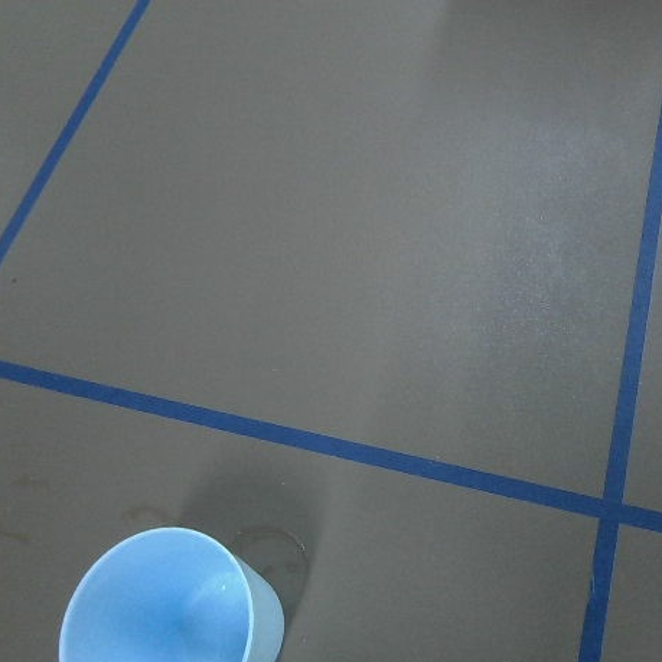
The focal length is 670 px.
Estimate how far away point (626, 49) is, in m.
0.451
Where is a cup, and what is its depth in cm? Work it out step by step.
Location: (170, 613)
Opposite edges: (67, 610), (281, 610)
Apparent span = 281 - 67 = 214 px
True span ~ 9.4 cm
Distance from the camera = focal length * true span / apparent span = 670 * 9.4 / 214 = 29.4 cm
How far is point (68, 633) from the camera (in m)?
0.255
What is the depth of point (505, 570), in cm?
33.1
